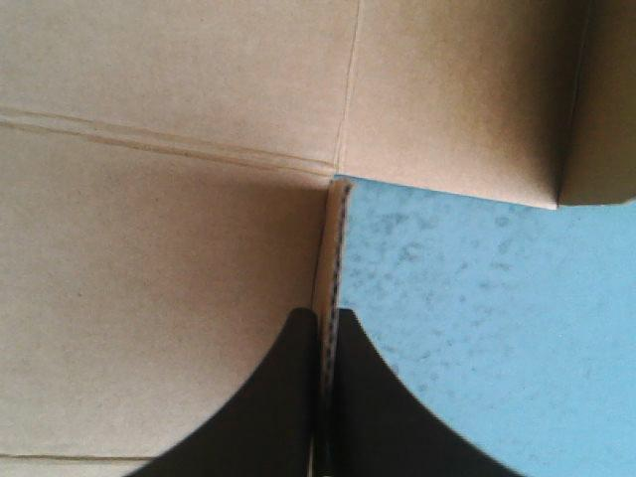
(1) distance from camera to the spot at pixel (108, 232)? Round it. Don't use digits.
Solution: sixteen centimetres
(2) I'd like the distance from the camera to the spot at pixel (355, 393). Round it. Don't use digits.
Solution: eight centimetres
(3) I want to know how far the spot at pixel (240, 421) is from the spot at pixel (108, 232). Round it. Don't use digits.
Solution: eleven centimetres
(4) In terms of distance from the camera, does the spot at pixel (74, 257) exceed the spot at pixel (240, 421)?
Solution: yes
